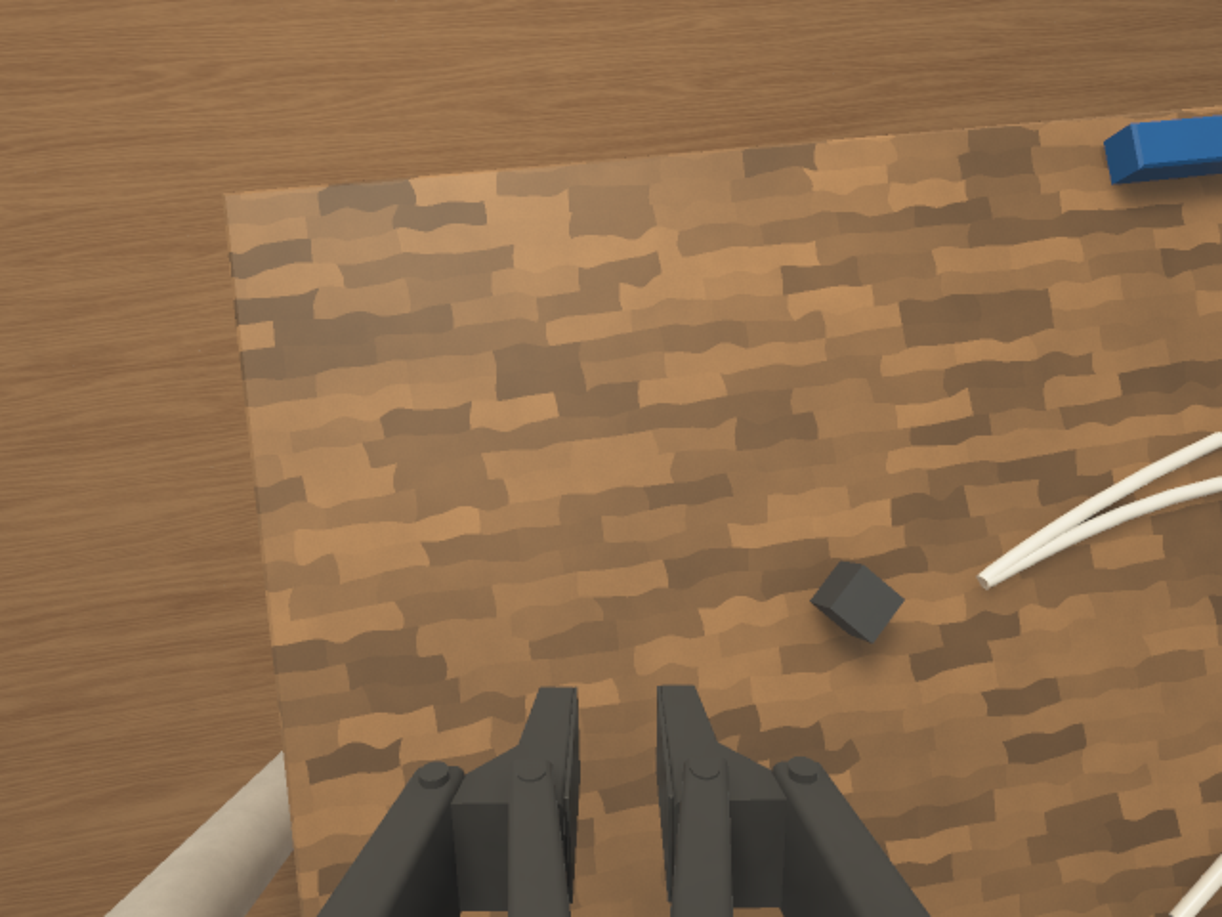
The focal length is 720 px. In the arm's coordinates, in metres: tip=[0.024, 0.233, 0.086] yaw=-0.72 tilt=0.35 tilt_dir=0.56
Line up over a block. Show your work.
Block: pixel (858, 600)
Where the gripper would land: (579, 625)
Offset right in the picture ≈ 0.101 m
Offset up in the picture ≈ 0.009 m
Picture right, in the arm's axes = (cos(yaw), sin(yaw)) = (cos(-0.72), sin(-0.72)) = (0.752, -0.659)
Picture up, in the arm's axes = (-sin(yaw), cos(yaw)) = (0.659, 0.752)
Move = offset right · picture right + offset up · picture up = 0.101 · (0.752, -0.659) + 0.009 · (0.659, 0.752) = (0.082, -0.060) m
Goal = tip + move = (0.024, 0.233) + (0.082, -0.060) = (0.106, 0.173) m
Length of the move = √(0.082² + (-0.060)²) = 0.102 m
Lined up already (within 0.02 m)? 0.102 ≥ 0.02, so no
